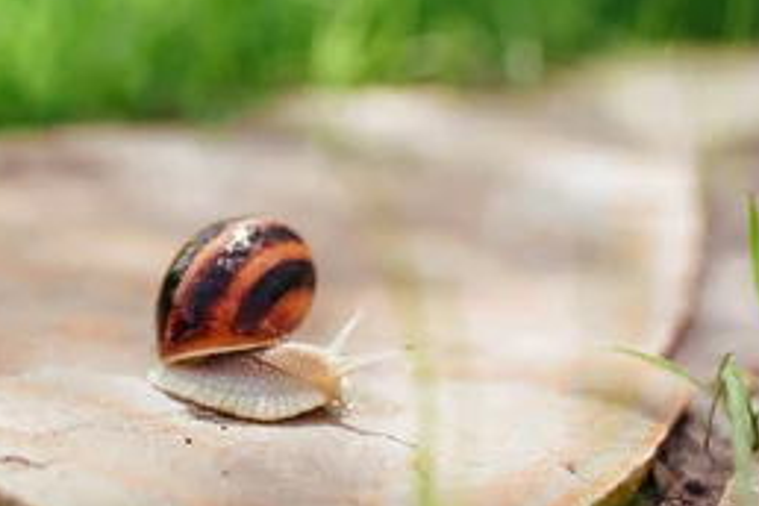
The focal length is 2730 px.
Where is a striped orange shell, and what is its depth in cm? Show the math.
Location: (233, 289)
Endpoints: (160, 336), (304, 245)
Size in the image = sqrt((304 - 160)^2 + (336 - 245)^2) = 170 px
True size: about 3.6 cm
Depth = focal length * true size / size in the image = 2730 * 3.6 / 170 = 57.8 cm
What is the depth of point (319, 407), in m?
0.553
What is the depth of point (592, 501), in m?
0.508
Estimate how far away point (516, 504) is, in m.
0.504
